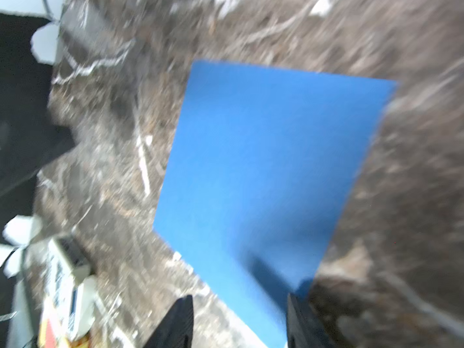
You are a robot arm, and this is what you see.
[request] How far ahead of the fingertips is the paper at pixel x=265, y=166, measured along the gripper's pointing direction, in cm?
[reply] 3.9 cm.
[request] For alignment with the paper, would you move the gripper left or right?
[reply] Right.
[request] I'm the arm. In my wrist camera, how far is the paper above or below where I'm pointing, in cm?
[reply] 4.5 cm up.
